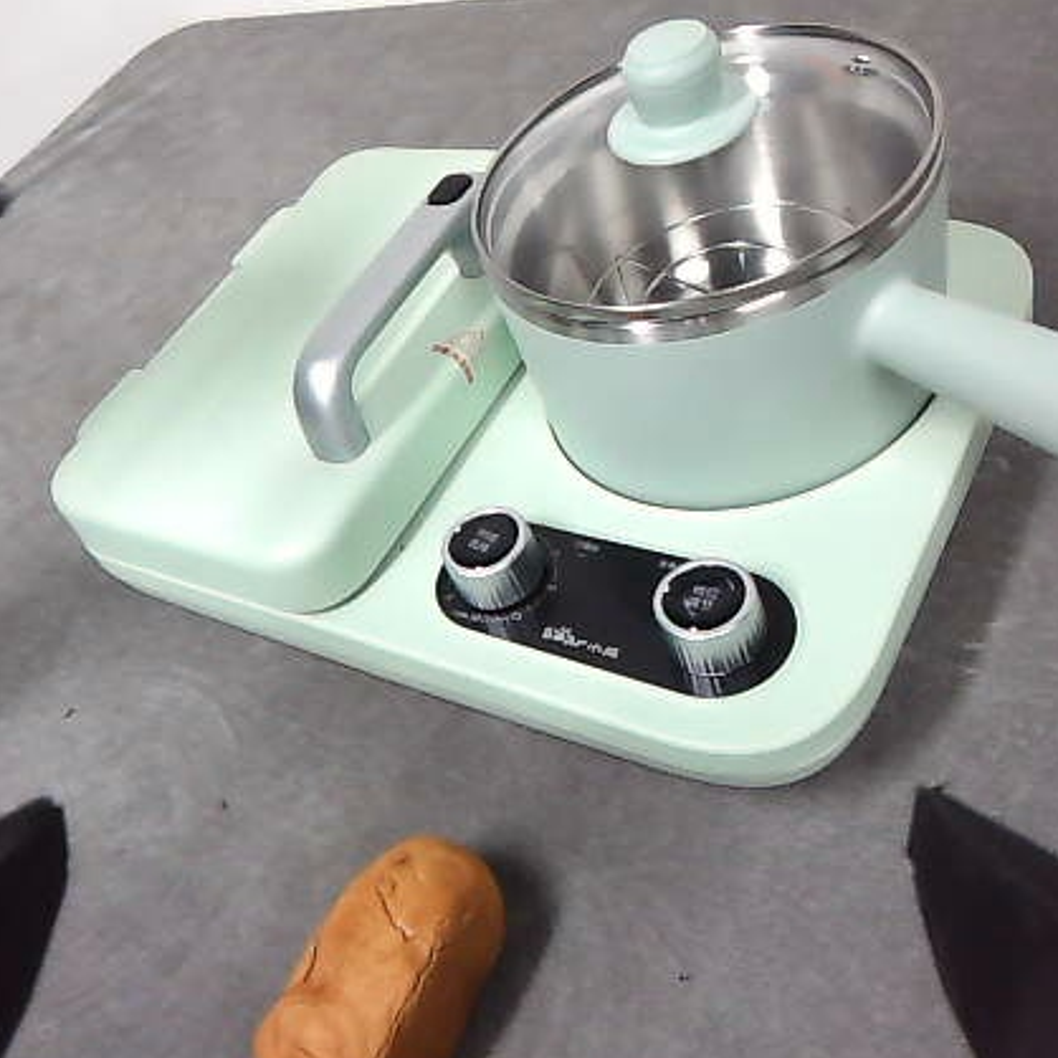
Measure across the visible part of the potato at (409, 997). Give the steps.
True span ~ 5.4 cm
Edge pixels: (313, 940), (461, 1028)
Apparent span = sqrt((461 - 313)**2 + (1028 - 940)**2) = 172 px
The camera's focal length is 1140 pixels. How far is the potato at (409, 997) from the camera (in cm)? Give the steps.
Distance = focal length * true span / apparent span = 1140 * 5.4 / 172 = 35.8 cm
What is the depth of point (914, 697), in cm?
39.5
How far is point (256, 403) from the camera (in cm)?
48.1
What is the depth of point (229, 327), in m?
0.528
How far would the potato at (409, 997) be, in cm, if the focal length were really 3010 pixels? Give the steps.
Distance = focal length * true span / apparent span = 3010 * 5.4 / 172 = 94.5 cm
